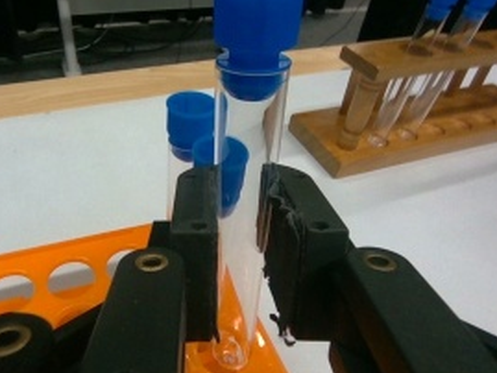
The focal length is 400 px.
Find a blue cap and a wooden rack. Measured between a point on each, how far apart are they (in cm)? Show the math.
Blue cap: pixel (187, 104), depth ≈ 12.8 cm
Wooden rack: pixel (479, 115), depth ≈ 35.1 cm
Gap across the image ≈ 25.1 cm
Depth gap = 35.1 - 12.8 = 22.3 cm
Distance = sqrt(gap across the image^2 + depth gap^2) = sqrt(25.1^2 + 22.3^2) = 33.6 cm
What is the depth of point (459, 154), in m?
0.33
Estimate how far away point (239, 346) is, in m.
0.12
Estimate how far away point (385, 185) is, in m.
0.29
